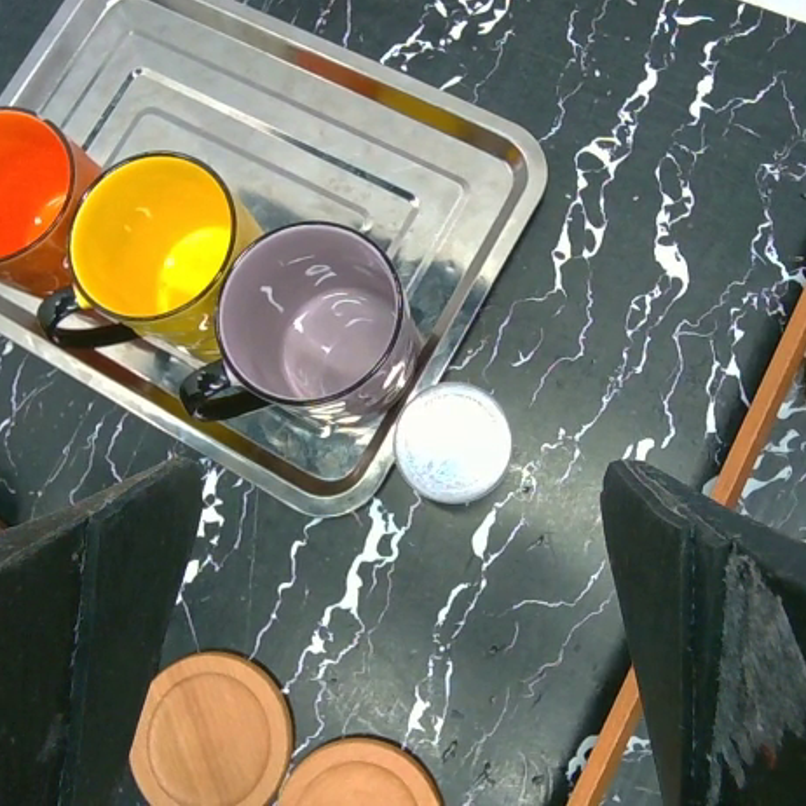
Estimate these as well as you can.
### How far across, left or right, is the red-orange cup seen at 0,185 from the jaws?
Left: 0.235 metres.

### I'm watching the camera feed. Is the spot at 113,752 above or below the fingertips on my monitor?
Below.

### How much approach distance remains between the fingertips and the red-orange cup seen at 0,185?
0.258 metres.

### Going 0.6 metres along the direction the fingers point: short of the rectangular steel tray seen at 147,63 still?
No.

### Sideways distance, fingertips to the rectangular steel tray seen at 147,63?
Left: 0.179 metres.

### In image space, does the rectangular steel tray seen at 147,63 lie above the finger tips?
Yes.

